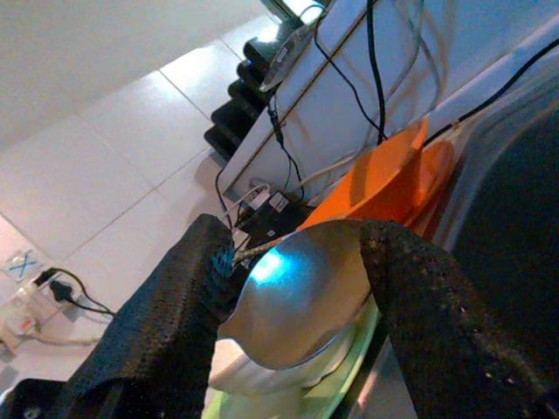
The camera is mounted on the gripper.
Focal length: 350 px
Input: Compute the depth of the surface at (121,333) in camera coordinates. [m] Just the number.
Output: 0.060
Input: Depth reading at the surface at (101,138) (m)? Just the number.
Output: 0.876
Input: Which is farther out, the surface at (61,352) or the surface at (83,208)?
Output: surface at (83,208)
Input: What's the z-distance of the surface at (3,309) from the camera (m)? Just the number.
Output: 0.683
